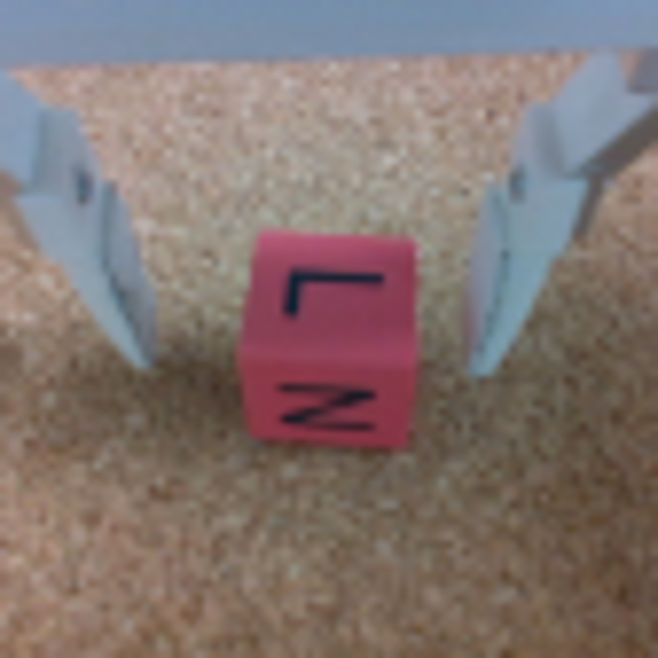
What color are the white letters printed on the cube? They're black, not white.
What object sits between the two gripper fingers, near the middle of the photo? It is a block with letters on its faces.
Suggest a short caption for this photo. Gripper poised over a lettered cube
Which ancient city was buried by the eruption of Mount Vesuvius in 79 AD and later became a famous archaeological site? Pompeii was buried by the eruption of Mount Vesuvius in 79 AD.
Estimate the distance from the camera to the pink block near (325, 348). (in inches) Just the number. 6.2
